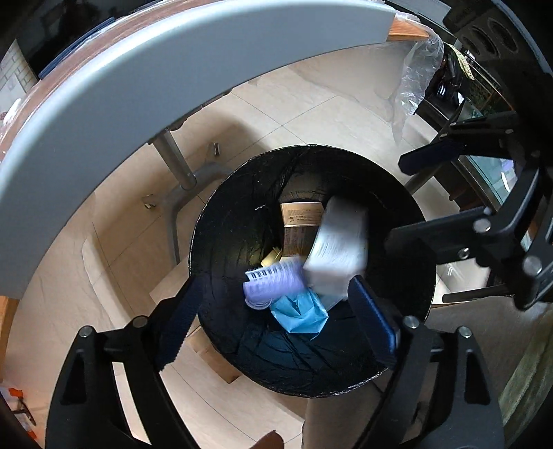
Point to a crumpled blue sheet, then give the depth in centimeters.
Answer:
(301, 311), 27.2 centimeters

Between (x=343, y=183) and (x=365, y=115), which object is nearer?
(x=343, y=183)

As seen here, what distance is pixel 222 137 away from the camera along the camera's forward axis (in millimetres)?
1042

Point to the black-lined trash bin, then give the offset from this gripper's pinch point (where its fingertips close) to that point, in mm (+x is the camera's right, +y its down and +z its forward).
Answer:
(221, 249), offset (-54, -11, 82)

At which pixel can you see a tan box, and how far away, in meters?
[301, 221], 0.257 meters

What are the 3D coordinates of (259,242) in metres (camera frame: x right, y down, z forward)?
(-0.020, 0.023, 0.290)

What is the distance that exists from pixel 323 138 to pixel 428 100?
976mm

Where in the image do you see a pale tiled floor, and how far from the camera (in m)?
(311,104), 1.159 m

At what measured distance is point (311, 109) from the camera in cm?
114.0

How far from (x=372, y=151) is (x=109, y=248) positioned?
1.511 metres

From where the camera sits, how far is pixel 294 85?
48.18 inches

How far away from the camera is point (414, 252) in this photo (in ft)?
0.269

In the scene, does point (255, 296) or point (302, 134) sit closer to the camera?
point (255, 296)

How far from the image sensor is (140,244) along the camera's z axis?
85.7cm

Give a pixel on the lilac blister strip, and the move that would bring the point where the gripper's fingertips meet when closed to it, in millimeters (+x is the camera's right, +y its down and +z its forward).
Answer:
(273, 283), offset (-1, 40, 137)

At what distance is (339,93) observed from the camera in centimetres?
43.5

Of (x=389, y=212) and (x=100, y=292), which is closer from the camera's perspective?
(x=389, y=212)

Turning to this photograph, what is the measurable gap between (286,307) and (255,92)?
1.346 m

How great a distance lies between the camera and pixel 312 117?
3.656 feet

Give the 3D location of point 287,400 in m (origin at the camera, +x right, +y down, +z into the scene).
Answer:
(0.054, 0.756, 0.689)

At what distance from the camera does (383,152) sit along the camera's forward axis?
3.452ft

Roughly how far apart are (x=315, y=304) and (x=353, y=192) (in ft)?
0.506
